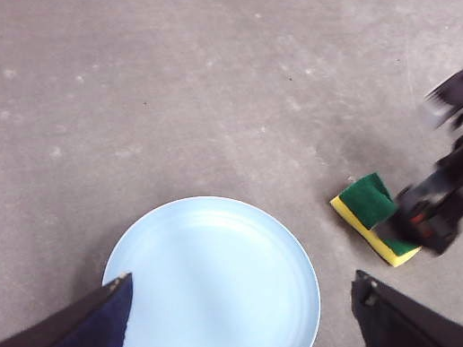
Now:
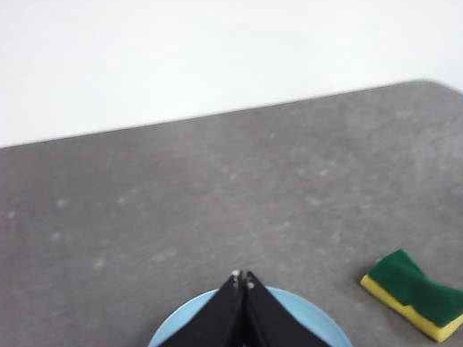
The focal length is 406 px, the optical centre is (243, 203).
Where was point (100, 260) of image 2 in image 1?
[58, 149]
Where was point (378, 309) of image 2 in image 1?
[342, 229]
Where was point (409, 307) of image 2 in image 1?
[373, 231]
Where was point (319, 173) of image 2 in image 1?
[304, 71]
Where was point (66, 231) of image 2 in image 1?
[16, 110]
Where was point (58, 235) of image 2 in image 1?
[7, 113]
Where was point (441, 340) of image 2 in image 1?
[395, 265]
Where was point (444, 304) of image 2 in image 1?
[405, 232]
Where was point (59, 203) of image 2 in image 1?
[7, 74]
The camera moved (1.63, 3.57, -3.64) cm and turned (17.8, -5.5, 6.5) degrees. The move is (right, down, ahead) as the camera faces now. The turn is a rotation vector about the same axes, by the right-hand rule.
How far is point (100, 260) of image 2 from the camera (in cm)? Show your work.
Match in image 1: (58, 149)
Lens distortion: small
With the camera's turn undone = (58, 149) rotated by (-17.8, 5.5, -6.5) degrees = (103, 295)
Disparity in y = 295 - 260 = 35 px
Pixels from centre = 295 - 203 = 92 px
Depth = (focal length * move down - pixels from centre * move ahead) / disparity = (406 * 3.57 - 92 * (-3.64)) / 35 = (1449.42 - (-334.88)) / 35 = 1784.3 / 35 = 51.0 cm
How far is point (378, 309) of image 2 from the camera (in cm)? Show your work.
Match in image 1: (342, 229)
Lens distortion: small
With the camera's turn undone = (342, 229) rotated by (-17.8, 5.5, -6.5) degrees = (403, 350)
Disparity in y = 350 - 309 = 41 px
Pixels from centre = 350 - 203 = 147 px
Depth = (focal length * move down - pixels from centre * move ahead) / disparity = (406 * 3.57 - 147 * (-3.64)) / 41 = (1449.42 - (-535.08)) / 41 = 1984.5 / 41 = 48.4 cm
